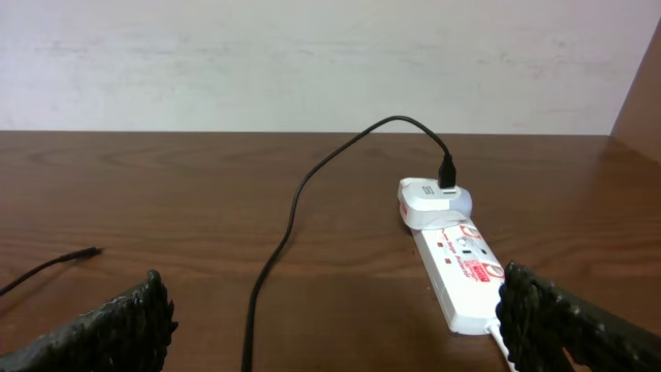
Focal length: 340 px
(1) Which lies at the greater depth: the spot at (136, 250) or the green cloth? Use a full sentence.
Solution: I can't answer that: there isn't a green cloth in the photo.
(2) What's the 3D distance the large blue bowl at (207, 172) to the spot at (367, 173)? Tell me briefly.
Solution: I can't see the large blue bowl here.
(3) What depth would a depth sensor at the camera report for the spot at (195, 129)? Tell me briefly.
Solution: The depth at the spot at (195, 129) is 607 mm.
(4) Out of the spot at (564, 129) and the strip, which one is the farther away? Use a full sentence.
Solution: In this photo, of the spot at (564, 129) and the strip, the more distant one is the spot at (564, 129).
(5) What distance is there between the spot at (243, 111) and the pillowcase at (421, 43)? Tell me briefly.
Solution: I can't spot any pillowcase.
